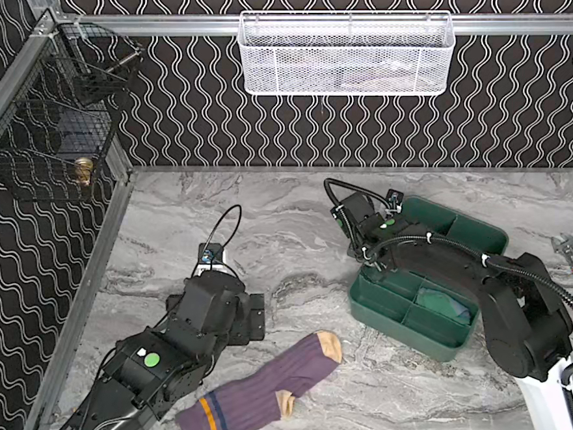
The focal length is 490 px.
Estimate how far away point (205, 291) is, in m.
0.548
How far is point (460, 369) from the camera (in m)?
0.907
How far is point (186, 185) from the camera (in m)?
1.197
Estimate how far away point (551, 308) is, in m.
0.590
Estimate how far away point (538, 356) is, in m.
0.575
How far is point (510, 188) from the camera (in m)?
1.199
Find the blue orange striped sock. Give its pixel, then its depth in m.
(424, 295), 0.935 m
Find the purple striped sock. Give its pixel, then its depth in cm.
(221, 416), 84.8 cm
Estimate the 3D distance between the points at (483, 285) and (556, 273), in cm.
55.1
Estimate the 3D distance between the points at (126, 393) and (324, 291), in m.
0.563
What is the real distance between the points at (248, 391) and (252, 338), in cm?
21.8
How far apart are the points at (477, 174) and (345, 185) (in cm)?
49.4
